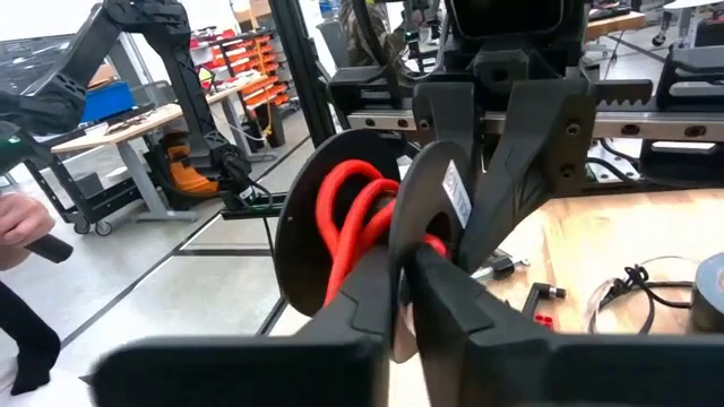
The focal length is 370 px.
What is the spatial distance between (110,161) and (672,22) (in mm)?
6008

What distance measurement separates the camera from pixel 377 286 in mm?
75

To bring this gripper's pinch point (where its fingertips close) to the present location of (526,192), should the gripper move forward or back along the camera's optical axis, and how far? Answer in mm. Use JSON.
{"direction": "forward", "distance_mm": 42}

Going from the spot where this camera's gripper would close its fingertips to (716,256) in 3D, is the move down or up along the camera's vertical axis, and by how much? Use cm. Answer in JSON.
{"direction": "down", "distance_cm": 2.5}

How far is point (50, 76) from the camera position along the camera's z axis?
1.568ft

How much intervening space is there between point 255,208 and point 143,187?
263.8 centimetres

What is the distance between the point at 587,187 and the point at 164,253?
2606mm

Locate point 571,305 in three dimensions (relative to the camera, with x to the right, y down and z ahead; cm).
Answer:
(21.0, 10.5, 36.2)

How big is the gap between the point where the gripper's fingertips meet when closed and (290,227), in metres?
0.035

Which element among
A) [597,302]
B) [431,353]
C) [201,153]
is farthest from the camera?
[201,153]

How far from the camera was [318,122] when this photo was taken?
1.951 ft

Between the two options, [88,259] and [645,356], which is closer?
[645,356]

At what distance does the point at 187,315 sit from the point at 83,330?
62.1 cm

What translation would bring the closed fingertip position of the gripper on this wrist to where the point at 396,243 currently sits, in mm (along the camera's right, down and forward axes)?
(-2, -8, -18)

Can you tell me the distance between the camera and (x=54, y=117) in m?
0.475

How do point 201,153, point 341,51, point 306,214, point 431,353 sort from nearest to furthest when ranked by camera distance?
point 431,353, point 306,214, point 201,153, point 341,51

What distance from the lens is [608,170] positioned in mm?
529

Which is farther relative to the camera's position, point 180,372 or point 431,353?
point 431,353

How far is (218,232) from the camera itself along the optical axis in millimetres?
2592

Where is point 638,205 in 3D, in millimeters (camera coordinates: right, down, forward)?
(364, 6, 476)

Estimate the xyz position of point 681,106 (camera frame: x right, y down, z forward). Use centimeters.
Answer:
(12.8, -3.7, 14.5)

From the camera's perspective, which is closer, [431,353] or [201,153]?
[431,353]

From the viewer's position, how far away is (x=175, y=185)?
9.949ft

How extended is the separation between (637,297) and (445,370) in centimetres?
37.3

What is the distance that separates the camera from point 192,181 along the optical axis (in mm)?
3036

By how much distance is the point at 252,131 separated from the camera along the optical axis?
387.0 centimetres

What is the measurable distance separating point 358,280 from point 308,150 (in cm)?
373.3
